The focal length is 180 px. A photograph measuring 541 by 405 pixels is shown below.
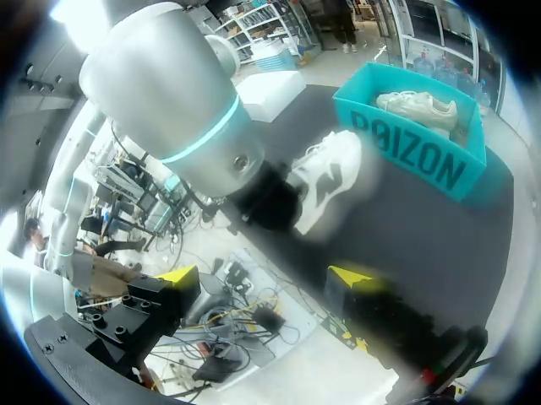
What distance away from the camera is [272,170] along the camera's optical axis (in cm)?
22.9

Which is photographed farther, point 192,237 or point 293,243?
point 192,237

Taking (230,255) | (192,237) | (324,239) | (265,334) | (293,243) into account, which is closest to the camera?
(324,239)

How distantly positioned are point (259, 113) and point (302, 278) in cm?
62.6

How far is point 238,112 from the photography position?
0.432ft

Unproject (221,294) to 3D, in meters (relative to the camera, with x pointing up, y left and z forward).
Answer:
(-0.608, 0.288, 1.071)

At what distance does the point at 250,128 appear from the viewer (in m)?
0.15

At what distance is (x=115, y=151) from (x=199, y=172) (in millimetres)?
4937

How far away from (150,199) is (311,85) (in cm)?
199.9

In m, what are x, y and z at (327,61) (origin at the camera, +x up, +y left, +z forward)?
(2.471, -1.079, 2.180)

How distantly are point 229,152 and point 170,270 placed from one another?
2.04 metres

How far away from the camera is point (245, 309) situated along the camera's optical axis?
3.348ft

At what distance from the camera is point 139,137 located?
3.98 inches

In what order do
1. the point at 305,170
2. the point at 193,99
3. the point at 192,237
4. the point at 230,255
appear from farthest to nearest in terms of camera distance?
the point at 192,237 > the point at 230,255 > the point at 305,170 > the point at 193,99

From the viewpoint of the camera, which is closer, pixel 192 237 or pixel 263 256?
pixel 263 256

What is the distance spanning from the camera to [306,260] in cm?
39.4

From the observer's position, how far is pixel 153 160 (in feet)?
12.01

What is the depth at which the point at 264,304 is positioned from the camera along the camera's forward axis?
1.00m

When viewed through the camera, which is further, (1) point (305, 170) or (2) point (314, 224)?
(2) point (314, 224)

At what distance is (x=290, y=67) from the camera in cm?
216.6

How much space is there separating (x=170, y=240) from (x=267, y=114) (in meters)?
1.88

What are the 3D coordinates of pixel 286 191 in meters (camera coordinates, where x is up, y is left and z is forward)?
(0.018, -0.030, 0.239)

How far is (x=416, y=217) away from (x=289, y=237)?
1.062ft
